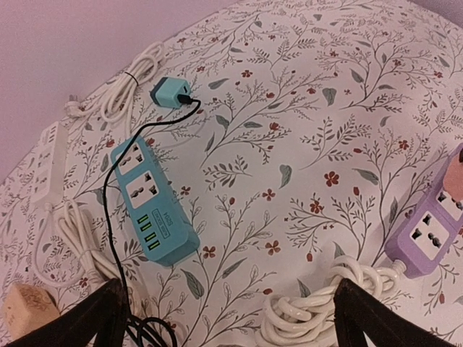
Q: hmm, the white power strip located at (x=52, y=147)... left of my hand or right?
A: Confirmed: left.
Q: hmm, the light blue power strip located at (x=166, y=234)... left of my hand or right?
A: Confirmed: left.
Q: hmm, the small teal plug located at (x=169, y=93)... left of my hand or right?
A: Confirmed: left.
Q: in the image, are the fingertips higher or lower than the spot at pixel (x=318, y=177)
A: The fingertips are lower in the image.
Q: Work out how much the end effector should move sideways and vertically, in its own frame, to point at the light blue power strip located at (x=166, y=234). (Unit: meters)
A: You'd move 0.059m left and 0.061m down.
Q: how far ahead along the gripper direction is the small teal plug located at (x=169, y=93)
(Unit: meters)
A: Something like 0.277m.
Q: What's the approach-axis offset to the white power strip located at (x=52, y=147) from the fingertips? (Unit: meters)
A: 0.256m or so.
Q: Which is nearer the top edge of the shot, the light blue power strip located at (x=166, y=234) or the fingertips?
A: The light blue power strip located at (x=166, y=234) is nearer the top of the shot than the fingertips.
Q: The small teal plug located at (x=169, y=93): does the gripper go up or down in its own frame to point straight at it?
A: Shift up.
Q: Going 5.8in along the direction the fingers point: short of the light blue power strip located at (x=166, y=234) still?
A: nope
